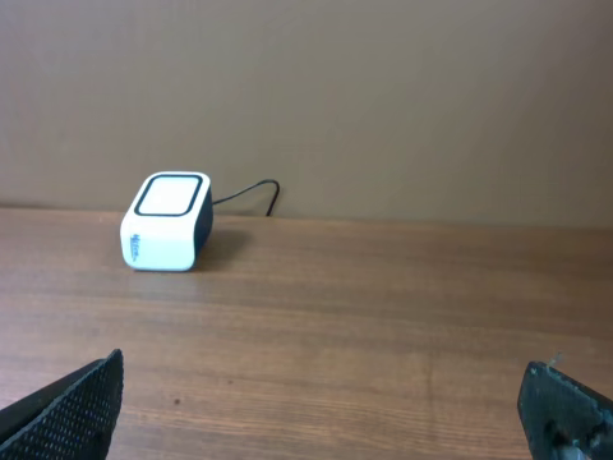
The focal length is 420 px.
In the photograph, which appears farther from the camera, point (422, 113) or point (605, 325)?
point (422, 113)

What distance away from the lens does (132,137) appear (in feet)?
2.066

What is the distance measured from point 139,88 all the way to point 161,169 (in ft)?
0.393

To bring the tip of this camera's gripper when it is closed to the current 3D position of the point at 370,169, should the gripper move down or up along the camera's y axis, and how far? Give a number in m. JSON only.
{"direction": "up", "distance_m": 0.123}

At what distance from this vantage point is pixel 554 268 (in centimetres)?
49.0

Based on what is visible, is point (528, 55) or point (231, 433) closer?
point (231, 433)

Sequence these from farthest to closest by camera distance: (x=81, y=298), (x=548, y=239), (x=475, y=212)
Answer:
(x=475, y=212) → (x=548, y=239) → (x=81, y=298)

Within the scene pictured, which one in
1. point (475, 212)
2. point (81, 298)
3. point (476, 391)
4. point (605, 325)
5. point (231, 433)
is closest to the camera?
point (231, 433)

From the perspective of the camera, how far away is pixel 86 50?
1.906 ft

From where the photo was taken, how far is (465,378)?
0.339 meters

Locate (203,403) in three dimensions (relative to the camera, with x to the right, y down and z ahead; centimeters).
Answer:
(-8.0, 13.5, 32.4)

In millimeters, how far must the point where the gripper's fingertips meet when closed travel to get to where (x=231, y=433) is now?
239

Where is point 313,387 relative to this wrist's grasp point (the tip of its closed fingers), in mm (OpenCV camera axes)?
(3, 93, 241)

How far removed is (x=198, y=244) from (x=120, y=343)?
6.12 inches

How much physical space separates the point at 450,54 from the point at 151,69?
0.404 metres

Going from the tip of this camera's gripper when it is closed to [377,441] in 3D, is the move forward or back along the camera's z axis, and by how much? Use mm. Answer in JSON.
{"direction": "forward", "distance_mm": 195}

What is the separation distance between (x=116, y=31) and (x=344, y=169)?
1.189 ft

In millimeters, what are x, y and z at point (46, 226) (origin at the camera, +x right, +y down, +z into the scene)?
(-389, -5, 631)

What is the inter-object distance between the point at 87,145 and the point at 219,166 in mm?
208

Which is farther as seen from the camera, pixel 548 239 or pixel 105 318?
pixel 548 239

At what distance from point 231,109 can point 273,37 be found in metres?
0.114

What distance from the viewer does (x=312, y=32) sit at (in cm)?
53.1

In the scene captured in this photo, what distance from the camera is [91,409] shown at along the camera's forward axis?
8.4cm

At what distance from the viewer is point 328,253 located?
53.8 cm

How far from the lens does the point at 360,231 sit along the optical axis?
59.2cm

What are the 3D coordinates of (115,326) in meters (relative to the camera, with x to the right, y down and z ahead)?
(-0.187, 0.095, 0.412)

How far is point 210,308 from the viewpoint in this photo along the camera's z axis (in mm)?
437
